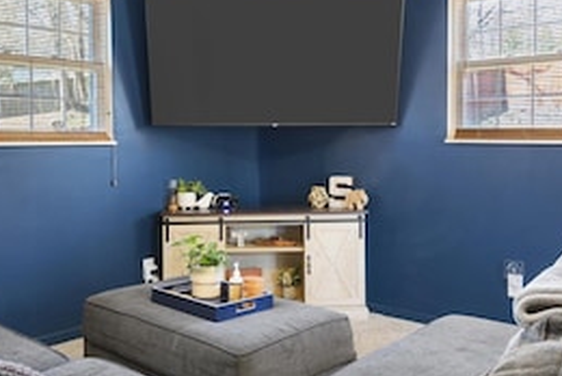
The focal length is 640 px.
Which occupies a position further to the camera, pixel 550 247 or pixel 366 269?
pixel 366 269

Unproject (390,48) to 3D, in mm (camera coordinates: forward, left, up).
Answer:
(4015, -687, 884)

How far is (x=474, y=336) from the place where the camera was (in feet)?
7.51

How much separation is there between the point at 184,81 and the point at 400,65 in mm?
1403

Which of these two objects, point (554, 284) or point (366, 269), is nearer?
point (554, 284)

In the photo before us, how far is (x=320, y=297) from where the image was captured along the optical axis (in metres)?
4.10

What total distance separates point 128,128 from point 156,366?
202cm

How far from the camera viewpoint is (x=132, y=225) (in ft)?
13.5

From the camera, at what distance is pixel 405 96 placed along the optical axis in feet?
13.7

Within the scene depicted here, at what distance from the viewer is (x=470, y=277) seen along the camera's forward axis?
12.8ft

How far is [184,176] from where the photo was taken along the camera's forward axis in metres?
4.46

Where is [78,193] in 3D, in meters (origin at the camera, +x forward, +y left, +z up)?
(3.83, 1.20, -0.02)

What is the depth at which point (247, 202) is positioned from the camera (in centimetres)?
500

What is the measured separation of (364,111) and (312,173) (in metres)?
0.77

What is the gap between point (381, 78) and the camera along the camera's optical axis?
160 inches

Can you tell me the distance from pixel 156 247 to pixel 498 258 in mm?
2137

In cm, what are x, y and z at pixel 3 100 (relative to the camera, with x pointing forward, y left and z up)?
(349, 151, 48)

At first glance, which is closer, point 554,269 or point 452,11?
point 554,269

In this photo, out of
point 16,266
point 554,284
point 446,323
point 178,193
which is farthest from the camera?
point 178,193

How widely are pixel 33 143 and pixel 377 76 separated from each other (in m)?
2.10

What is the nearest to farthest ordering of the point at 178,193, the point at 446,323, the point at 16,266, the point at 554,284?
1. the point at 554,284
2. the point at 446,323
3. the point at 16,266
4. the point at 178,193

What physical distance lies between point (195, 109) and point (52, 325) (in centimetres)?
155

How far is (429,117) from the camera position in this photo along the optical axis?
408 centimetres
